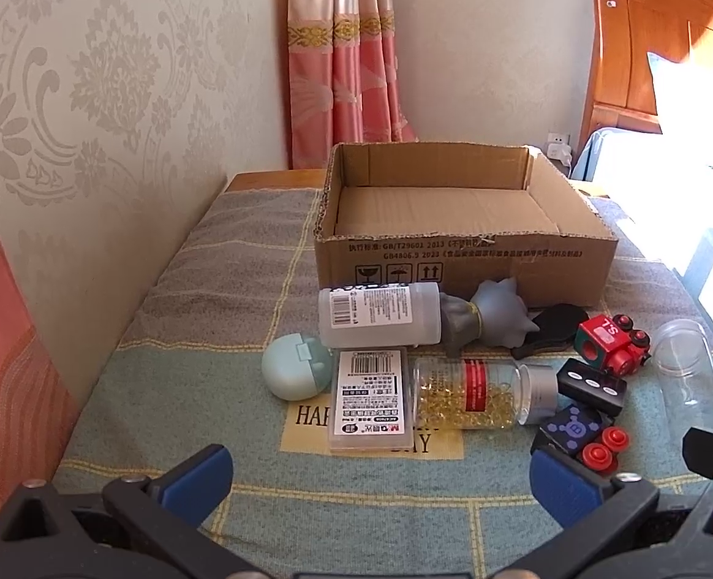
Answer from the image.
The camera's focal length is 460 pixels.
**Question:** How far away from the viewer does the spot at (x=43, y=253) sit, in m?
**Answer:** Somewhere near 0.276 m.

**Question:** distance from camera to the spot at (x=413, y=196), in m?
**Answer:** Estimated at 0.550 m.

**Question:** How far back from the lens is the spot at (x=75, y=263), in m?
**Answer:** Its depth is about 0.317 m.

